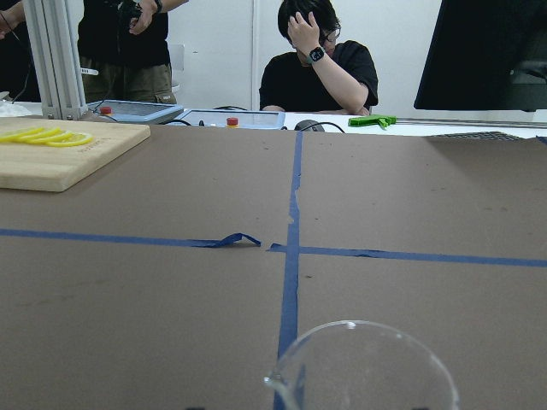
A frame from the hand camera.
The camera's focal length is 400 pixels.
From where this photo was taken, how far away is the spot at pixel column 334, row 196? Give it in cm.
42.1 centimetres
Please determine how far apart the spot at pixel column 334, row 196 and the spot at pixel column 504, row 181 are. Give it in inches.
9.0 inches
